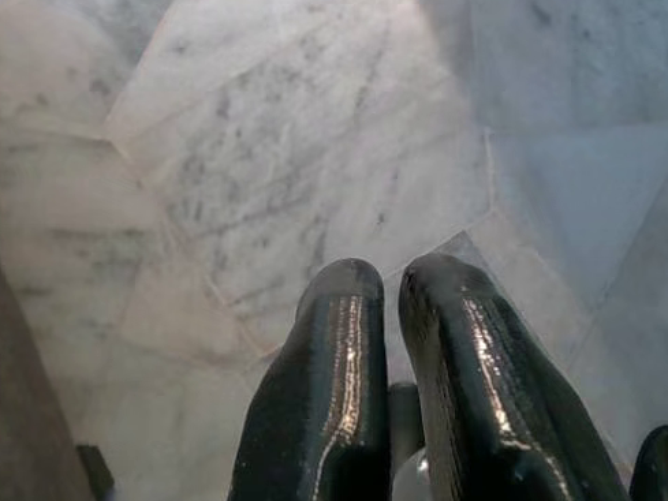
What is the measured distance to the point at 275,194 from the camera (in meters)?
0.67

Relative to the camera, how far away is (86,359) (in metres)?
0.66

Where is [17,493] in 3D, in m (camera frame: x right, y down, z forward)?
(-0.229, 0.176, 0.415)

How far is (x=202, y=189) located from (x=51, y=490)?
353 mm

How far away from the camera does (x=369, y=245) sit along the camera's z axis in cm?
66.1

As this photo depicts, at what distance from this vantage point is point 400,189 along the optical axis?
667 millimetres

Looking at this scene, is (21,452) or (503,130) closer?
(21,452)

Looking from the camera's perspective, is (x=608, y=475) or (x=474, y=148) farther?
(x=474, y=148)

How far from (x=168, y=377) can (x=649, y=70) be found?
0.69 metres

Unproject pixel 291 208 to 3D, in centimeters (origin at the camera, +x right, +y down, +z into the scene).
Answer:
(-5.0, -5.1, 67.1)

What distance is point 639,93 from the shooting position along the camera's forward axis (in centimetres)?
67.2

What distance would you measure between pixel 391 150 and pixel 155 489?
1.566ft

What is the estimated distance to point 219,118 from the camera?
691mm

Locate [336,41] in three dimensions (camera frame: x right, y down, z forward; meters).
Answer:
(0.004, -0.262, 0.698)

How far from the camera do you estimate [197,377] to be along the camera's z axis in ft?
2.14

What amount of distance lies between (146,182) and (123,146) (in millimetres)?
55

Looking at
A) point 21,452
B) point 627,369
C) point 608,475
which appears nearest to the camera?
point 608,475

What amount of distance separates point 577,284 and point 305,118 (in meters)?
0.38

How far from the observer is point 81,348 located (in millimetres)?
665

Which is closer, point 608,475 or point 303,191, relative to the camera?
point 608,475

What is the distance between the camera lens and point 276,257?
2.181 feet

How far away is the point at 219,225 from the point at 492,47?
40.4 cm

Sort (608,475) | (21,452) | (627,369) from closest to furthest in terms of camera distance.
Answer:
(608,475), (21,452), (627,369)
